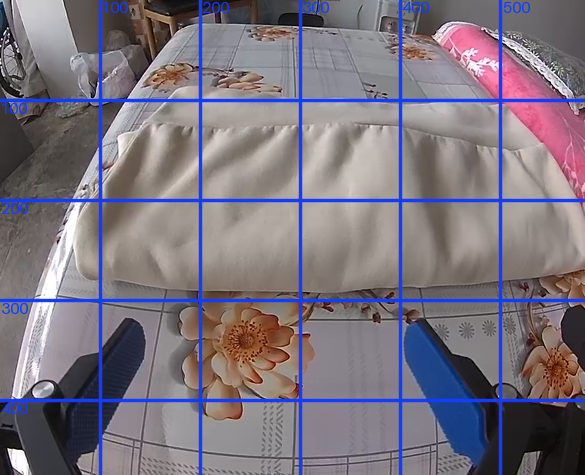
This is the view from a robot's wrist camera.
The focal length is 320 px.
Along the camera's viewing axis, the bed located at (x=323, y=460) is seventeen centimetres out.
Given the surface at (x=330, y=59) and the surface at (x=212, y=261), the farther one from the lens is the surface at (x=330, y=59).
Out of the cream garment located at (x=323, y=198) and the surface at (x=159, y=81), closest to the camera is the cream garment located at (x=323, y=198).
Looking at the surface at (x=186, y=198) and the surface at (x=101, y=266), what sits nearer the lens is the surface at (x=101, y=266).
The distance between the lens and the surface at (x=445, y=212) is twenty-four centimetres.
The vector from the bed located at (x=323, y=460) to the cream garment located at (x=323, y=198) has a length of nineteen centimetres.
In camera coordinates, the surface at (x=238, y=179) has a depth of twenty-six centimetres.
